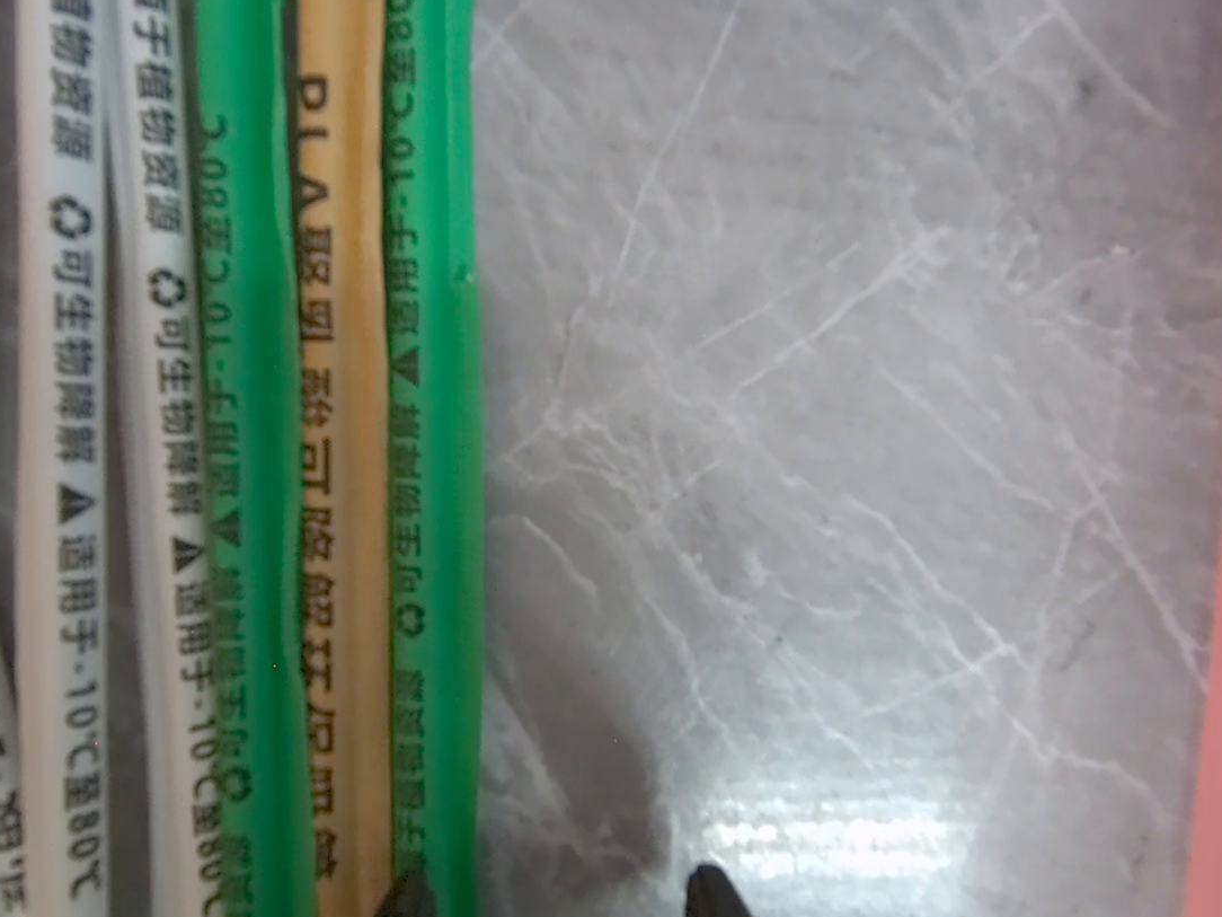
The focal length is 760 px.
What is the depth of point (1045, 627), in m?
0.105
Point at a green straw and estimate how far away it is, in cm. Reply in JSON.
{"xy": [439, 404], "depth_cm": 9.3}
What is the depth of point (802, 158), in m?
0.096
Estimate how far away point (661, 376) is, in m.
0.098
